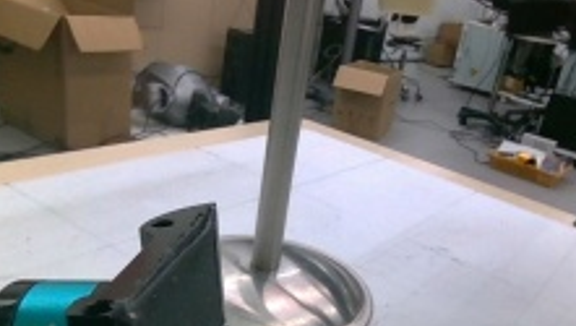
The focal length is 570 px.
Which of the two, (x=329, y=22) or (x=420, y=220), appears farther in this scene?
(x=329, y=22)

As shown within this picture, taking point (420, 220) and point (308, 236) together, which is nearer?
point (308, 236)

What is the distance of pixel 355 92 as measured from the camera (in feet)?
9.990

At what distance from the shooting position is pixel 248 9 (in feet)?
11.710

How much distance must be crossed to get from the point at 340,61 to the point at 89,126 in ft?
5.917

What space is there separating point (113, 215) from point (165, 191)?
62 mm

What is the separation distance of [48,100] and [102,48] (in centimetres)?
31.6

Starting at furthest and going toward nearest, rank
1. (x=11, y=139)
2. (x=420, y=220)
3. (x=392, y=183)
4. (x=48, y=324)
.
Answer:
(x=11, y=139) → (x=392, y=183) → (x=420, y=220) → (x=48, y=324)

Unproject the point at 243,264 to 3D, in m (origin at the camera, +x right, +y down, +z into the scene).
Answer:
(-0.030, 0.071, 0.394)

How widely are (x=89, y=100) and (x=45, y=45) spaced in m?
0.238

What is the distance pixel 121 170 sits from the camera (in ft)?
1.779

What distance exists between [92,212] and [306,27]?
0.785 ft

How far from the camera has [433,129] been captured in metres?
3.520

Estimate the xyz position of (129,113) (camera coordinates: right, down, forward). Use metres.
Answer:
(-0.643, -0.197, 2.448)

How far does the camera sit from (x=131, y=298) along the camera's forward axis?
0.233 ft

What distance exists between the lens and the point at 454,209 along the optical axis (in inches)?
22.46

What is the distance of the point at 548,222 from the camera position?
0.578m

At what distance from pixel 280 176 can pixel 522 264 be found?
0.258 metres

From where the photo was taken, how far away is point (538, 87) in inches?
148.57

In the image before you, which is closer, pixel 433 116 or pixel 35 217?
pixel 35 217

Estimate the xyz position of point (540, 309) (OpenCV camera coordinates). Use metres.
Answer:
(0.191, 0.110, 0.400)

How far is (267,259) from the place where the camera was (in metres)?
0.367

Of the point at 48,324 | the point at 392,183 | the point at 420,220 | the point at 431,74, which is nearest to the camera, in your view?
the point at 48,324
